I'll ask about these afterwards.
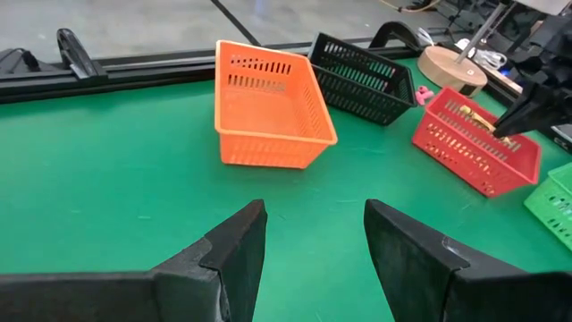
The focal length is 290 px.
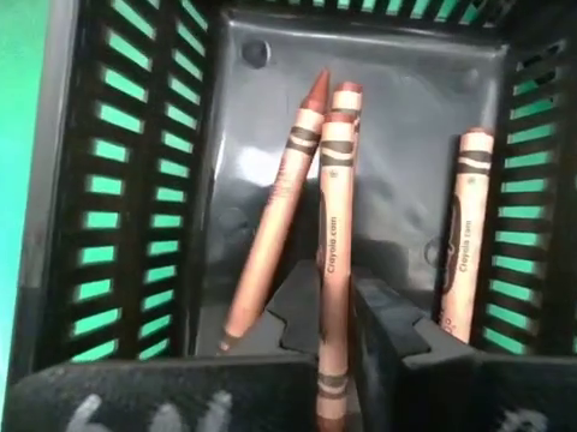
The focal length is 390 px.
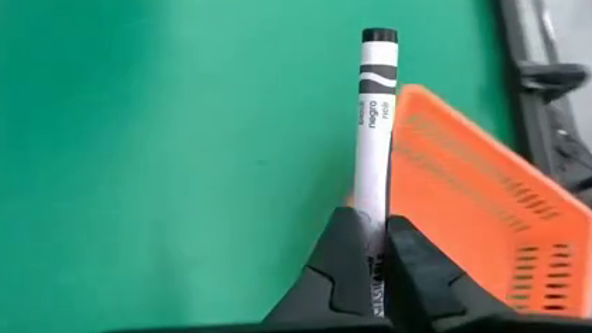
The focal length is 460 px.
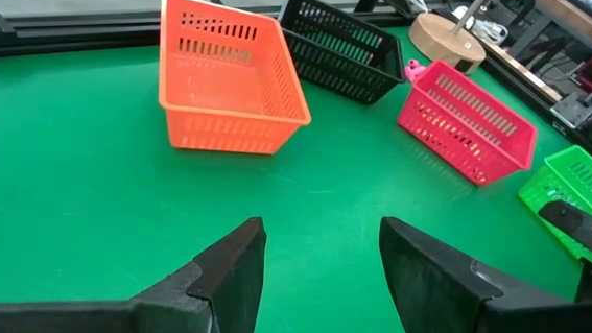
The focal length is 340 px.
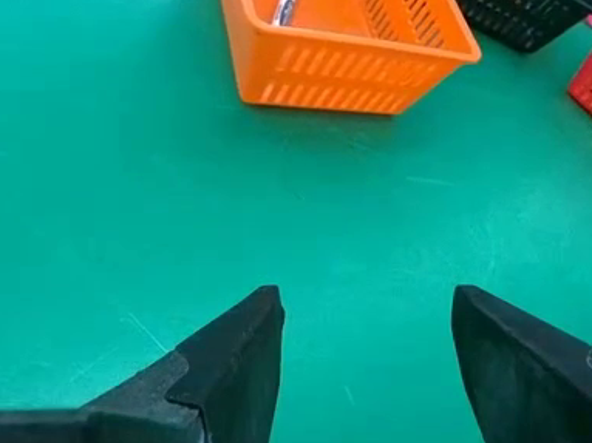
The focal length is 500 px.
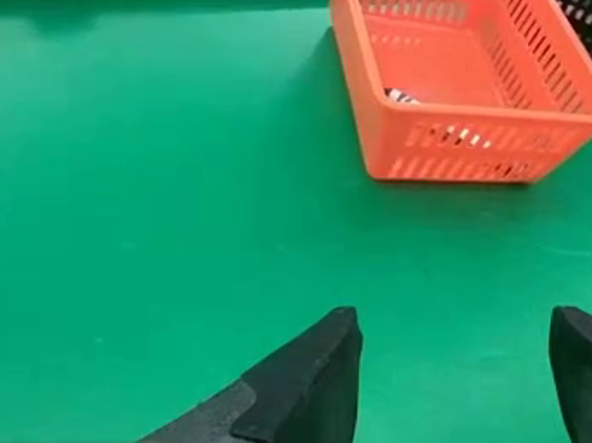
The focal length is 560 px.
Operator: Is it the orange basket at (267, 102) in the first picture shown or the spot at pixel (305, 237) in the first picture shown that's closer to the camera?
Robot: spot at pixel (305, 237) in the first picture shown
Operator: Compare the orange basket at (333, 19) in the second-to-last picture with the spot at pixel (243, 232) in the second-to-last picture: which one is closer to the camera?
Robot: spot at pixel (243, 232) in the second-to-last picture
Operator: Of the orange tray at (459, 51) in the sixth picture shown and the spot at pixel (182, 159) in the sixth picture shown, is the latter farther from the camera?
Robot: No
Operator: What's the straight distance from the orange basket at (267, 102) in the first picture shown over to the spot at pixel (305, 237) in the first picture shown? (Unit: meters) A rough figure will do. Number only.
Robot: 0.19
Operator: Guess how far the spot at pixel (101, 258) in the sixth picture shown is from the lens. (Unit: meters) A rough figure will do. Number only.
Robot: 0.22
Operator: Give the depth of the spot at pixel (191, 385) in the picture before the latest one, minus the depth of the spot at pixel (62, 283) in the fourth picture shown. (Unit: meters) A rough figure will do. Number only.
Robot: -0.13
